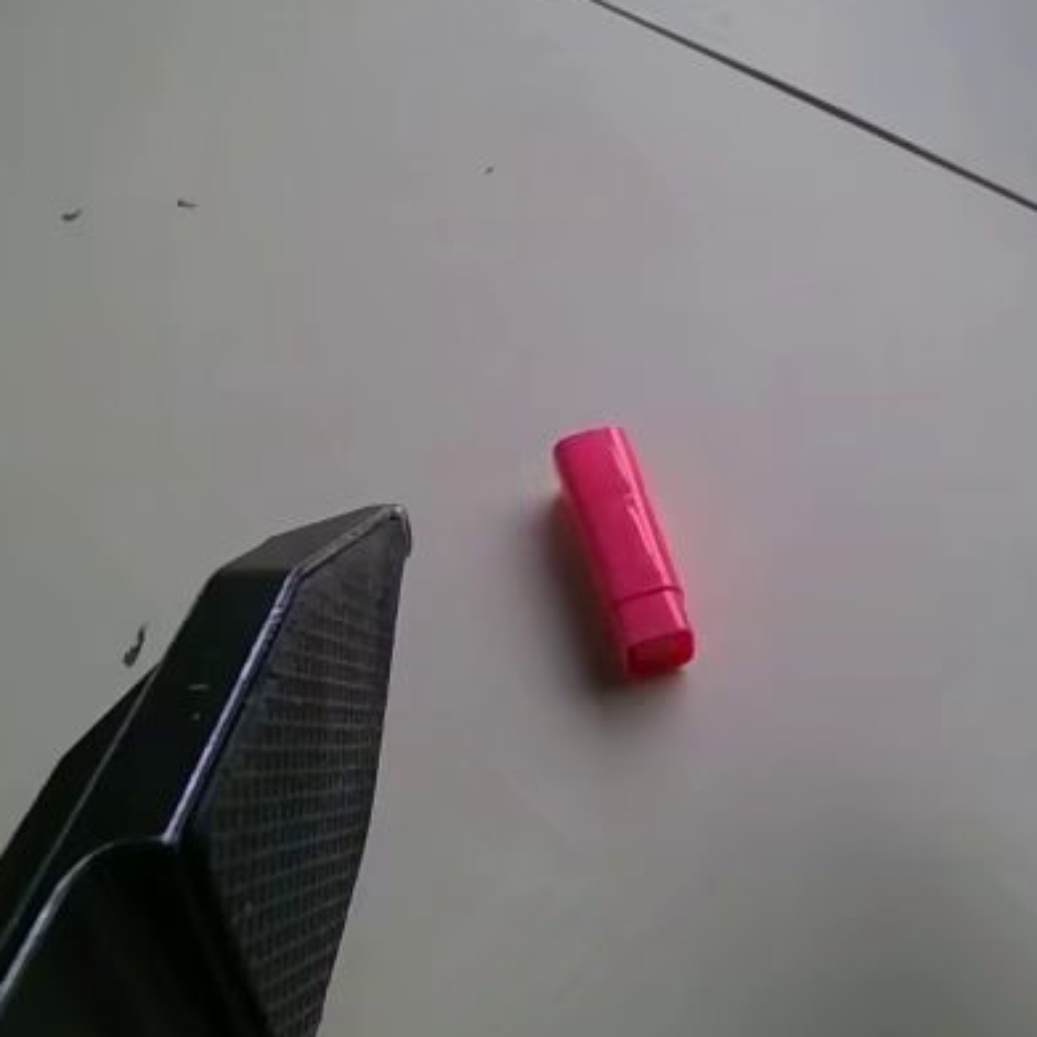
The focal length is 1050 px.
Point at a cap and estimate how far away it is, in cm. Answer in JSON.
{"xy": [627, 552], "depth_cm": 12.9}
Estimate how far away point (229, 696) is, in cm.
6.4
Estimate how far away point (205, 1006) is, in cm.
6.2
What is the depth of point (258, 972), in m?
0.064
